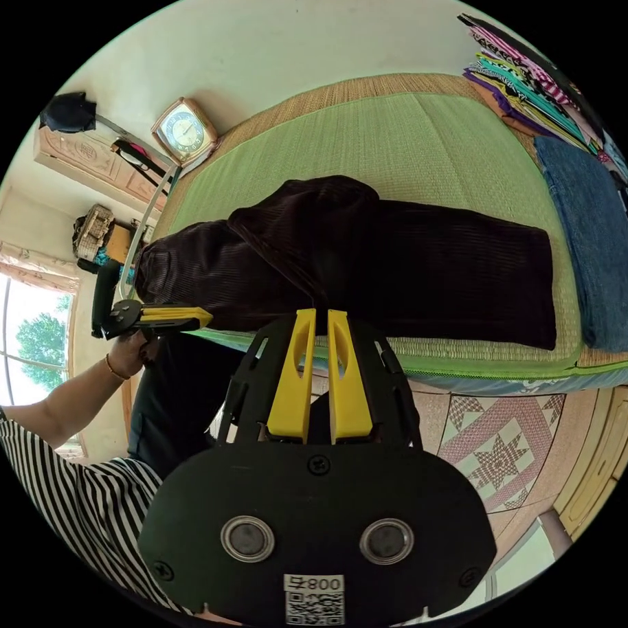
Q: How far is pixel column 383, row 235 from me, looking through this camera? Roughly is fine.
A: 26 cm
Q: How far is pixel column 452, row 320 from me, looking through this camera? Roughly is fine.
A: 20 cm
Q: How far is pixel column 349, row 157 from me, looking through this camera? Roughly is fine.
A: 33 cm
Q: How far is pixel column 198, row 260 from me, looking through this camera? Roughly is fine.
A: 44 cm
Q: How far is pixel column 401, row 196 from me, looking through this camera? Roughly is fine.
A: 26 cm
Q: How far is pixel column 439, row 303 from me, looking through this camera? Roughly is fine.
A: 21 cm
